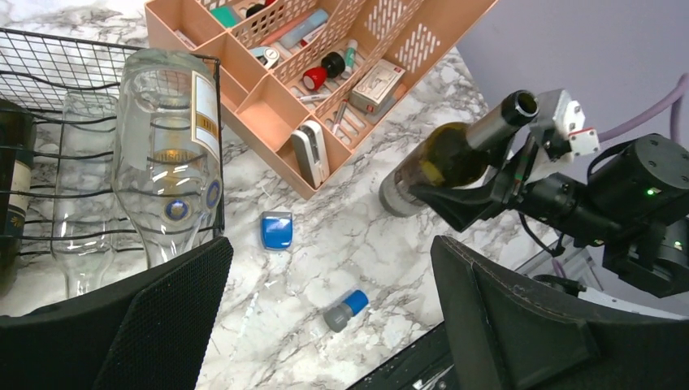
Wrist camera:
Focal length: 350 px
Measured only along the gripper's pointing direction, how far away from the fingertips is the bottle seen at (446, 162), in cm? 18.4 centimeters
what sideways move puts the gripper in line with the small blue block seen at (276, 219), in cm? left 9.1 centimeters
What distance separates the small blue block seen at (276, 219) from the camera, in cm? 49.3 centimeters
Relative to my fingertips, how far to the side is the bottle seen at (446, 162), in cm? right 11.2 centimeters
